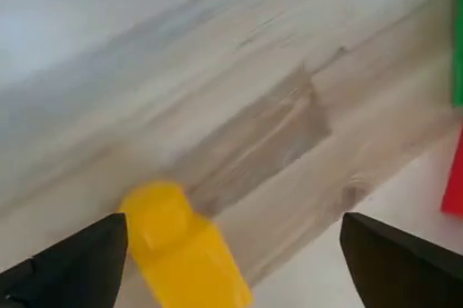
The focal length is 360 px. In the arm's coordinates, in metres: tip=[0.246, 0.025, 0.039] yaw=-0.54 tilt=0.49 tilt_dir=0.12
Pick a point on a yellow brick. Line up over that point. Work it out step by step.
Yellow brick: at (183, 259)
Where the gripper would land: (203, 213)
Gap right in the picture ≈ -0.010 m
Gap up in the picture ≈ -0.016 m
Picture right, in the arm's axes = (cos(yaw), sin(yaw)) = (cos(-0.54), sin(-0.54)) = (0.858, -0.514)
Picture up, in the arm's axes = (-sin(yaw), cos(yaw)) = (0.514, 0.858)
Move = gap right · picture right + gap up · picture up = -0.010 · (0.858, -0.514) + (-0.016) · (0.514, 0.858) = (-0.017, -0.009) m
Target = tip + move = (0.246, 0.025) + (-0.017, -0.009) = (0.229, 0.016) m
Distance to move = √((-0.017)² + (-0.009)²) = 0.019 m
Lined up to begin with (within 0.02 m)? 0.019 < 0.02, so yes
